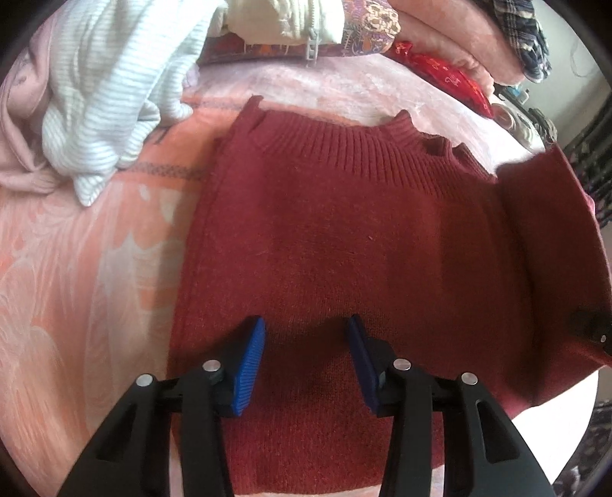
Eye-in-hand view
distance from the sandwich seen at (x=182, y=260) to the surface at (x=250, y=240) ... can't see any sandwich
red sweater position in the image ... (x=344, y=229)
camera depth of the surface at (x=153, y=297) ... 13.2 centimeters
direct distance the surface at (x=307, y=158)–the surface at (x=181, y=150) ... 12.1 centimeters
